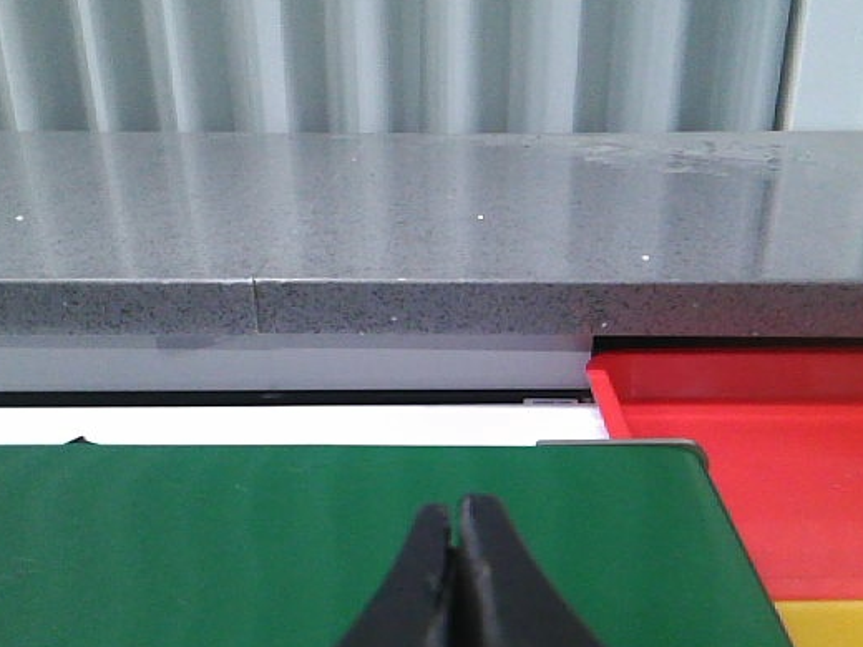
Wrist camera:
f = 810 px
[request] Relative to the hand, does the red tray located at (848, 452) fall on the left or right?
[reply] Pretty sure it's right.
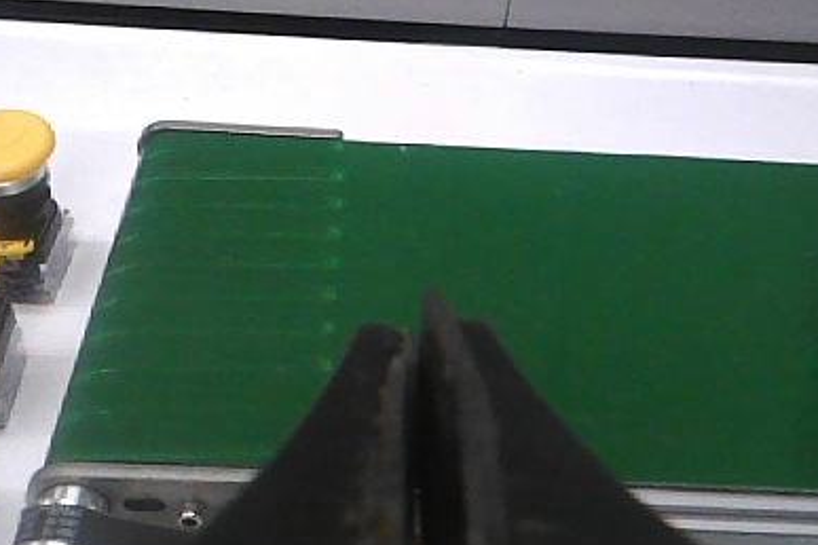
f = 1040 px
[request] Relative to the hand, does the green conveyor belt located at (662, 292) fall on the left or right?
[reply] Pretty sure it's right.
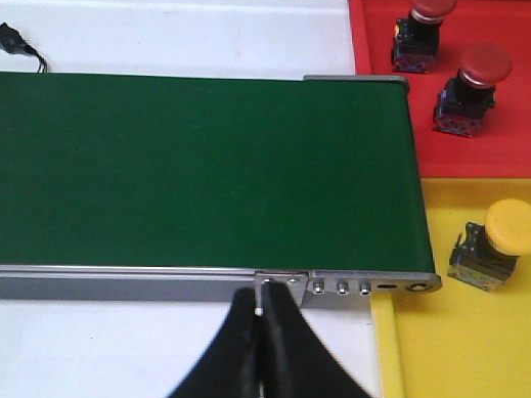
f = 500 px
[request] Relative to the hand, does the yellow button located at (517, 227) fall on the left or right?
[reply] Pretty sure it's right.
